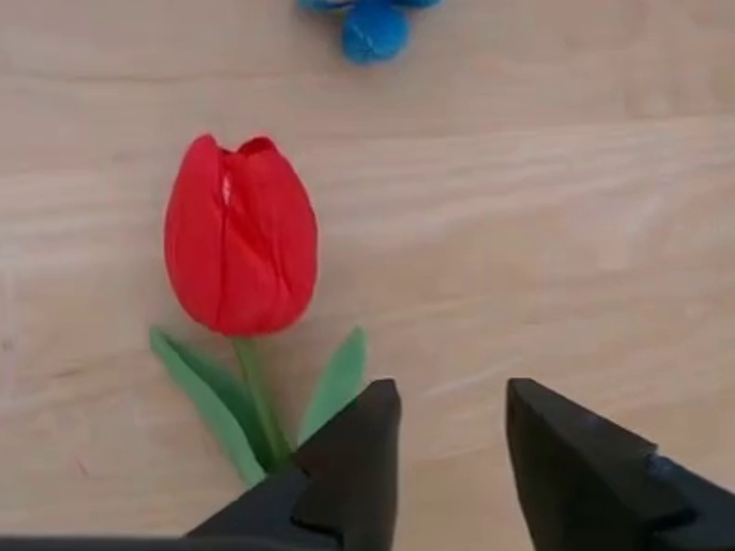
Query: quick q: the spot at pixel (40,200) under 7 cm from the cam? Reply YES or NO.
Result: NO
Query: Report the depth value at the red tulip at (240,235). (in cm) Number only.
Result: 13.4
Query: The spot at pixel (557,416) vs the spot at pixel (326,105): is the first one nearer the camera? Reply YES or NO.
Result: YES
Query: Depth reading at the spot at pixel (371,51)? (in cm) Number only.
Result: 16.2
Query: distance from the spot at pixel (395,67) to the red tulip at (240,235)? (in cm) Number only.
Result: 7.1
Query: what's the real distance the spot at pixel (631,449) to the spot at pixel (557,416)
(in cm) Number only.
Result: 1.3
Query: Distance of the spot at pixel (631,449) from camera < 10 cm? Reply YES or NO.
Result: YES
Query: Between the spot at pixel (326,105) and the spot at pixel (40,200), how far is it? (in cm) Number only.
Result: 7.6
